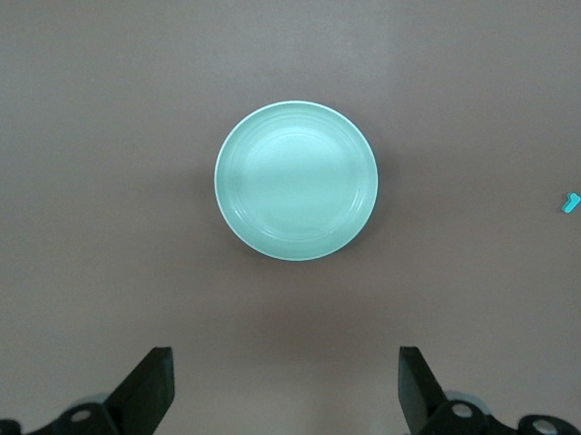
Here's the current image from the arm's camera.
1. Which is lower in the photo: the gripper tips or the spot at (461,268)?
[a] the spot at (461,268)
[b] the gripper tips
b
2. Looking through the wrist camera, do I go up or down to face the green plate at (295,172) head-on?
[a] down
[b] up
b
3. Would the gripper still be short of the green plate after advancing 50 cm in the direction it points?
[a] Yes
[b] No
b
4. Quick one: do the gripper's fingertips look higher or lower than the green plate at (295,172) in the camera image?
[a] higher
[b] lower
b
